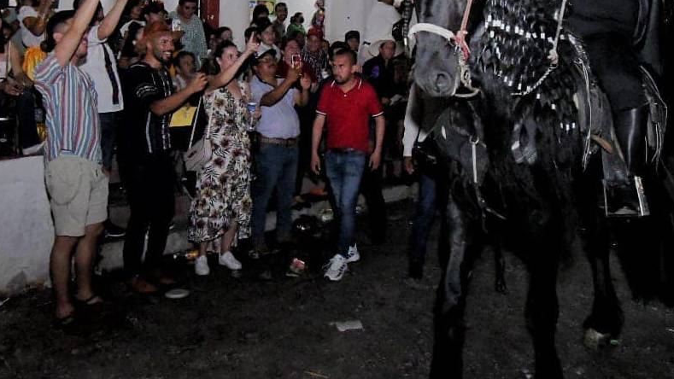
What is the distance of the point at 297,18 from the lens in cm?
1511

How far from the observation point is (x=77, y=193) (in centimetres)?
470

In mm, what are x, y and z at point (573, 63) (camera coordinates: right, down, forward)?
(1344, -724, 3740)

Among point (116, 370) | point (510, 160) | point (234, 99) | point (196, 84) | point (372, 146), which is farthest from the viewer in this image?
point (372, 146)

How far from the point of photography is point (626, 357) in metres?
4.70

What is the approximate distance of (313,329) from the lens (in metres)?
4.97

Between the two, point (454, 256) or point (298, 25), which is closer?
point (454, 256)

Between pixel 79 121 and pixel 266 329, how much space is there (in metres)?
2.16

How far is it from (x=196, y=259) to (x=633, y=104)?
4.14 metres

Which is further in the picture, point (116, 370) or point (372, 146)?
point (372, 146)

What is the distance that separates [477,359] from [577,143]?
5.45 ft

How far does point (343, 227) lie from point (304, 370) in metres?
2.13

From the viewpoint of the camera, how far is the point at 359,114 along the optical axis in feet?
20.2

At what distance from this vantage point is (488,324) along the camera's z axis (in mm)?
5137

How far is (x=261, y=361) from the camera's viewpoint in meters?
4.40

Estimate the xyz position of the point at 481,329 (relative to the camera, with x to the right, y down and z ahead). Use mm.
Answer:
(1093, 1072, 5032)

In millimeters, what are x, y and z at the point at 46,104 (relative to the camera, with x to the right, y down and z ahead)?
(-2194, -640, 4578)

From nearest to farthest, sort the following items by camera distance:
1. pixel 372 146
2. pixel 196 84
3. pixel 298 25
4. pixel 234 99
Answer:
pixel 196 84 → pixel 234 99 → pixel 372 146 → pixel 298 25

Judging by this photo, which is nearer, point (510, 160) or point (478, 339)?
point (510, 160)

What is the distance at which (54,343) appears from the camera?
4.54m

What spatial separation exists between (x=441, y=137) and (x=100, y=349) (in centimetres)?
282

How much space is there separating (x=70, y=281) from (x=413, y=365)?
2751 mm

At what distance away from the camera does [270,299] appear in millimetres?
5597
